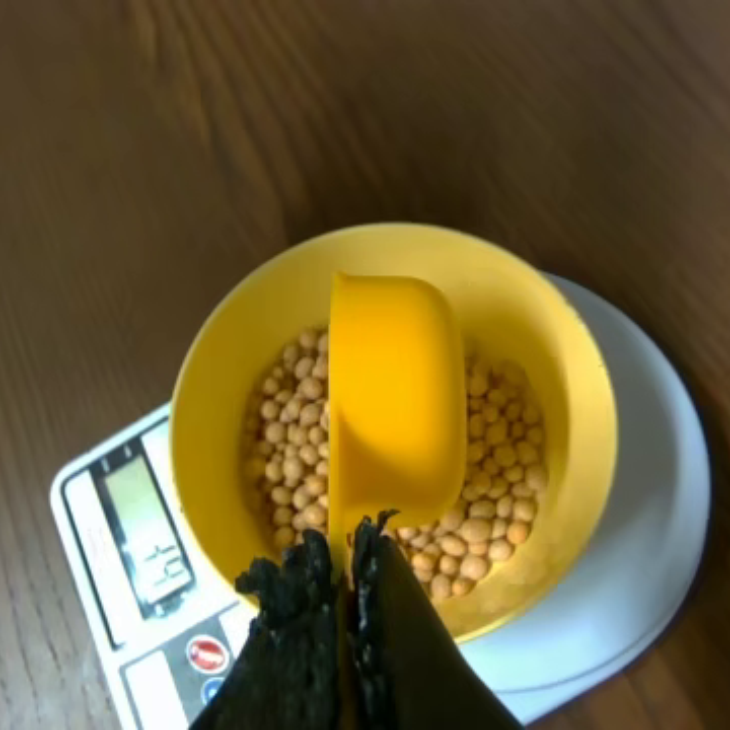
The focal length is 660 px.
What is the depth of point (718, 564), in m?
0.223
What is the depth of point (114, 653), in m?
0.228
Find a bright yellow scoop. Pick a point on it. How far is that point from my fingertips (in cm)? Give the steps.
Where the fingertips would meet: pixel (323, 603), depth ≈ 9.5 cm
Bright yellow scoop: pixel (396, 335), depth ≈ 14.2 cm
Ahead = object depth - fingertip depth = 14.2 - 9.5 = 4.7 cm
Right of the fingertips ≈ 1.6 cm
Down from the fingertips ≈ -4.0 cm
Total distance = √(ahead² + right² + down²) = √(4.7² + 1.6² + (-4.0)²) = 6.4 cm
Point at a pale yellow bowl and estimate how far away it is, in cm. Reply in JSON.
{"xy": [522, 325], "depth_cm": 19.6}
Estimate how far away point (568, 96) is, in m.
0.309
